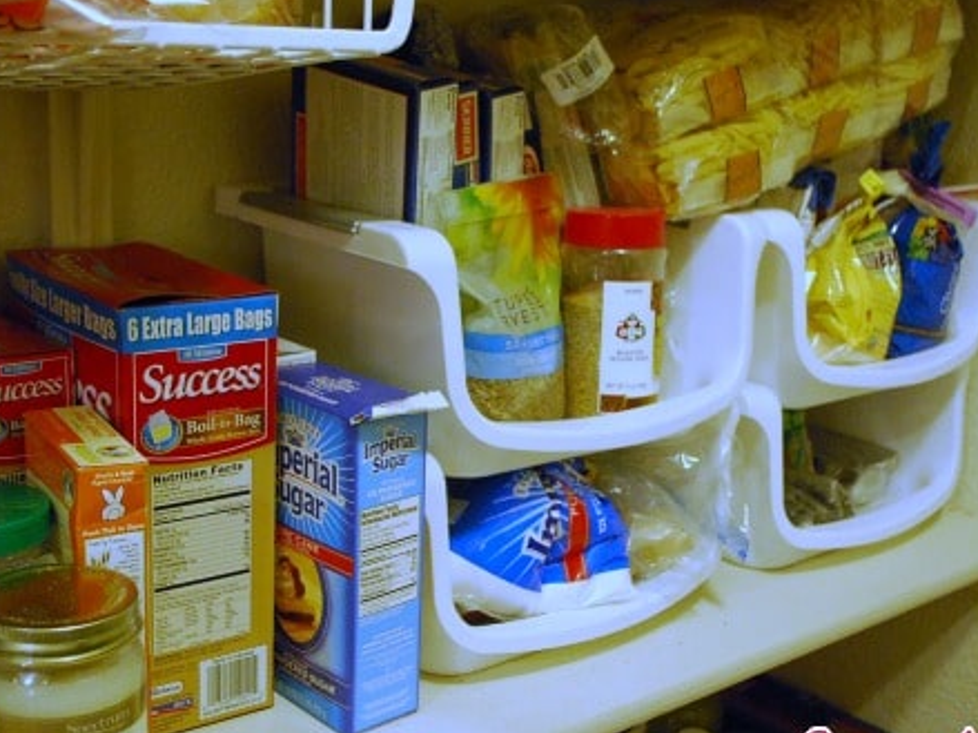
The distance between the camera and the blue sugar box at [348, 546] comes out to forty inches.
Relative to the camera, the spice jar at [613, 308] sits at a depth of forty-five inches.
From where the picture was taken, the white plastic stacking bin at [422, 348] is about forty-two inches away.
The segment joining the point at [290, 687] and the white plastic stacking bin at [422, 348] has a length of eight inches.
